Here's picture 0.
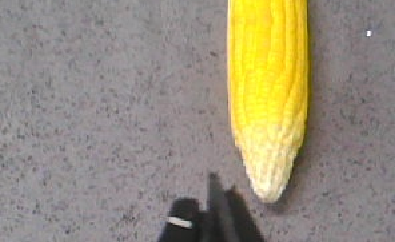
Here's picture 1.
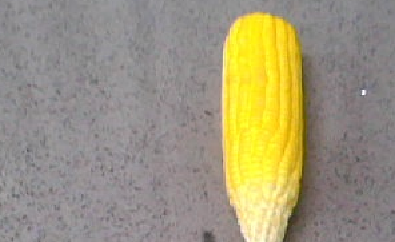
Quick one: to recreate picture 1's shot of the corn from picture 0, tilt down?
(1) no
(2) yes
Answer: (1) no
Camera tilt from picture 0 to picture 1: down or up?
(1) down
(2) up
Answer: (2) up
